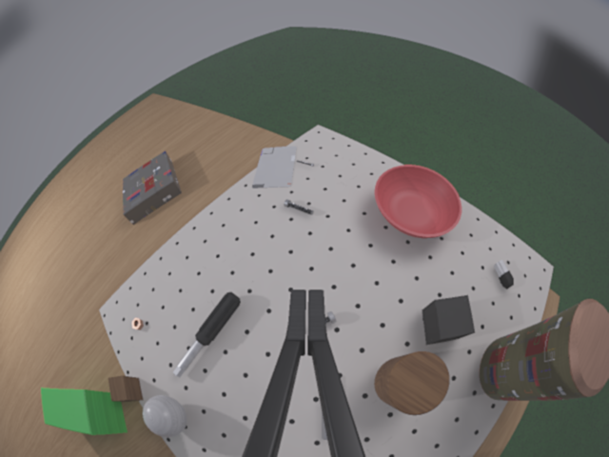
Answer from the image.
Which is the more distant of the screwdriver at pixel column 209, row 329 and the cube at pixel column 447, row 319? Looks like the screwdriver.
Which is the more distant of the point at column 433, row 347 and the point at column 490, row 129? Looks like the point at column 490, row 129.
Which is the more distant of the bowl at pixel column 418, row 201 and the can at pixel column 534, row 347? Looks like the bowl.
Which is the more distant of the point at column 240, row 100 and the bolt at pixel column 330, row 318? Looks like the point at column 240, row 100.
